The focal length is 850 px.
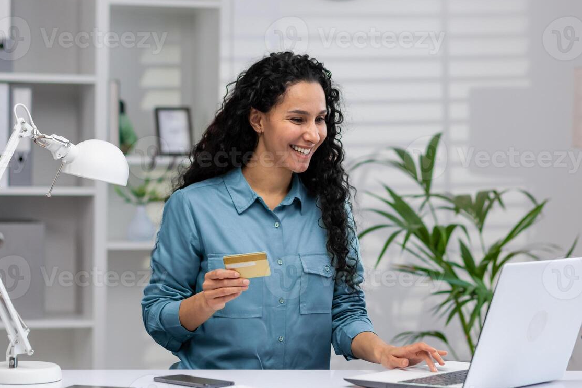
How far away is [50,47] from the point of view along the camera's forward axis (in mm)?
3375

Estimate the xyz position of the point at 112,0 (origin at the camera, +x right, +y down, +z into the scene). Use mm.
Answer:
(-648, -703, 3095)

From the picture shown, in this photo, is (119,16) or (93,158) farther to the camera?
(119,16)

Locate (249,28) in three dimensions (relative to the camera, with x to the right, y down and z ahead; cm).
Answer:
(-16, -66, 336)

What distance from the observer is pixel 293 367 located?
2052 mm

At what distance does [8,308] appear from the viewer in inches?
66.8

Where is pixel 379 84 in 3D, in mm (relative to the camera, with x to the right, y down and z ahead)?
(367, -456, 3520)

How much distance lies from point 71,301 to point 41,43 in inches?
40.2

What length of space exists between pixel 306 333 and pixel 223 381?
46 centimetres

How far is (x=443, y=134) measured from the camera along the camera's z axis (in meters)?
3.57

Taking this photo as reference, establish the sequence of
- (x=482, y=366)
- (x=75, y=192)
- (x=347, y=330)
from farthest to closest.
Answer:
(x=75, y=192), (x=347, y=330), (x=482, y=366)

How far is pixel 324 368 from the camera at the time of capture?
2.12m

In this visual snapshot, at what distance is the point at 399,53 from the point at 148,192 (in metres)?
1.19

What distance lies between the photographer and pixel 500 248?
298 cm

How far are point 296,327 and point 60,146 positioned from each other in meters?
0.74

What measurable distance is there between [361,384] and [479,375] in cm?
23

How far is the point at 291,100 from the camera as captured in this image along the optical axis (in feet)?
6.85

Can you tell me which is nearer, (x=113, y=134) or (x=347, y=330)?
(x=347, y=330)

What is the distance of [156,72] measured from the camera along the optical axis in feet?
11.3

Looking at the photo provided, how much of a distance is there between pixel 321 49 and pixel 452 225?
3.19 feet

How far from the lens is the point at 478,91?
3600 millimetres

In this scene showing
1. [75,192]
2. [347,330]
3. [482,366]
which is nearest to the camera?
[482,366]

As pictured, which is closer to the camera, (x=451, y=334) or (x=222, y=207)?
(x=222, y=207)
